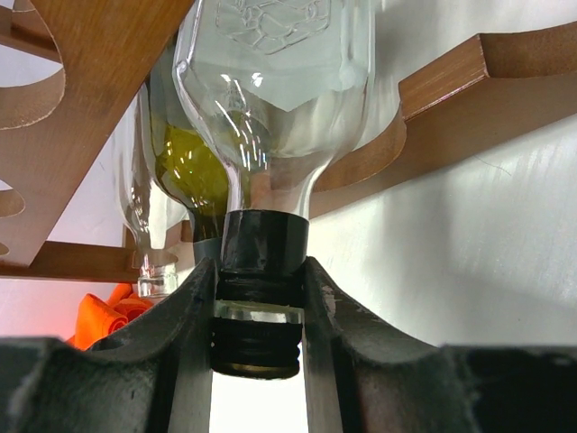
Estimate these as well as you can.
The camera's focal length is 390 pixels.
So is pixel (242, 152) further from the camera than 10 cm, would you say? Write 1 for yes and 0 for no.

1

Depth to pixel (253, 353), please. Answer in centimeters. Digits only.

11.7

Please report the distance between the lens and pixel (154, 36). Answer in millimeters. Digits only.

76

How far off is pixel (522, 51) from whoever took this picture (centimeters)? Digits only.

10.5

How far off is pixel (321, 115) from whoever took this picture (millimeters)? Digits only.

135

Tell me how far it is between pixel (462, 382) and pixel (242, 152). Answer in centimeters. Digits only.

10.6

